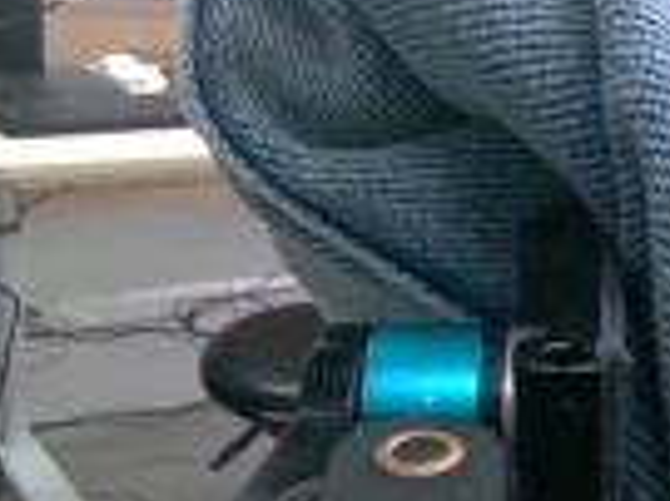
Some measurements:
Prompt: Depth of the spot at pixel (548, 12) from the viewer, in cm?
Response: Estimated at 10 centimetres.

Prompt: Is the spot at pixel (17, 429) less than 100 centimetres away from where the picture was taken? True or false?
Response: False.

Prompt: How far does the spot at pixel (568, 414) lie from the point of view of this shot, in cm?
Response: Roughly 8 centimetres.

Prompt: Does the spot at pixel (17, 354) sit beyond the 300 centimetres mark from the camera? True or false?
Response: False.

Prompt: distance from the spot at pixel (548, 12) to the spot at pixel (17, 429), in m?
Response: About 1.86 metres.

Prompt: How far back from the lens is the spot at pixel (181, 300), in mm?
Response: 2694 millimetres or so.

